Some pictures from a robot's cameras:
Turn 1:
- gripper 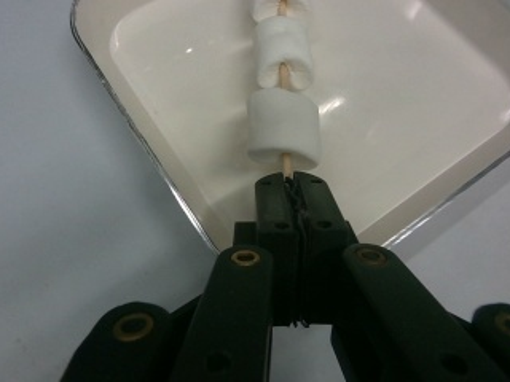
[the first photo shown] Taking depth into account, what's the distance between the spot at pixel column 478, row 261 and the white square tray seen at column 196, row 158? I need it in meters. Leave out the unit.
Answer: 0.107
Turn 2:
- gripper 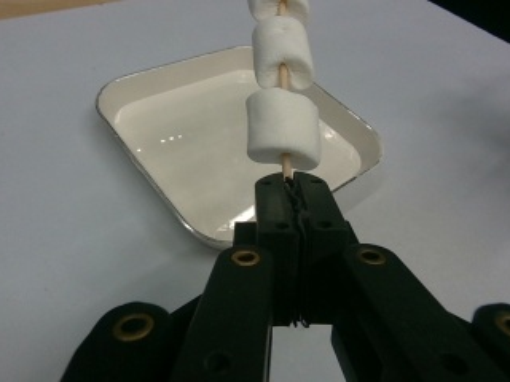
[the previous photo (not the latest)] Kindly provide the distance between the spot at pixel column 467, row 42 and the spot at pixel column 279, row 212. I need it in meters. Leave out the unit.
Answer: 0.129
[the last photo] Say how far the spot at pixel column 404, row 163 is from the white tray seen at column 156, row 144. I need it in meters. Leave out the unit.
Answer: 0.176
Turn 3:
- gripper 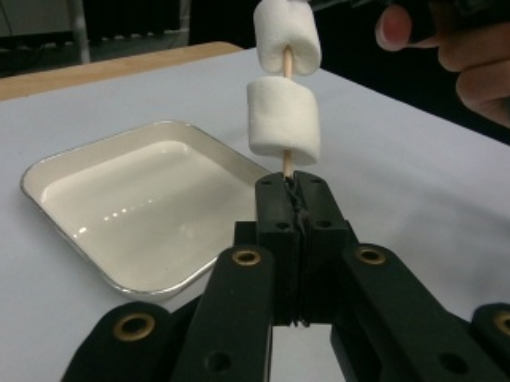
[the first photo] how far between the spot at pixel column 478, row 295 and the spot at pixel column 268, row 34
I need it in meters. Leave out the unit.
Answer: 0.111
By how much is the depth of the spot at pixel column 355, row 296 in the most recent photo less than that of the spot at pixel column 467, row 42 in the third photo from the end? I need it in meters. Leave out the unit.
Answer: 0.085
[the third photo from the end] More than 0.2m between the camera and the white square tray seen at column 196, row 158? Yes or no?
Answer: No
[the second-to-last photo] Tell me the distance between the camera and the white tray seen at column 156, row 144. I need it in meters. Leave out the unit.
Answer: 0.221
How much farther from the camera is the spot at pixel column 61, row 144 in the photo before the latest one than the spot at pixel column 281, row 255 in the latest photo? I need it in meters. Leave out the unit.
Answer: 0.132
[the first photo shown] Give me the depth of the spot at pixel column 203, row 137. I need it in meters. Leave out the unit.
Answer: 0.132
